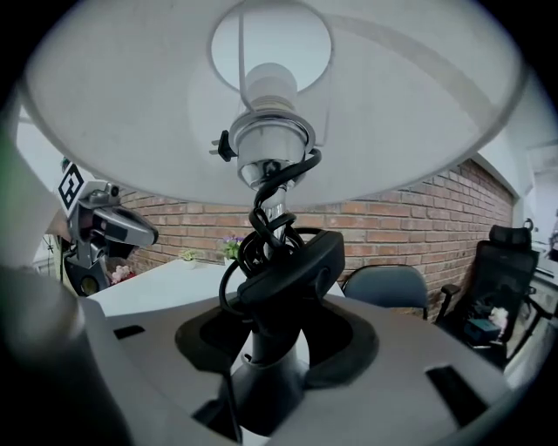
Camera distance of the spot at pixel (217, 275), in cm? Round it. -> 48
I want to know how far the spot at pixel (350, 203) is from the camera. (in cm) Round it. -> 49
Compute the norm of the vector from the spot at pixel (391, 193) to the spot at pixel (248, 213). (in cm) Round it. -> 64
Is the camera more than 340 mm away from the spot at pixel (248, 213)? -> yes
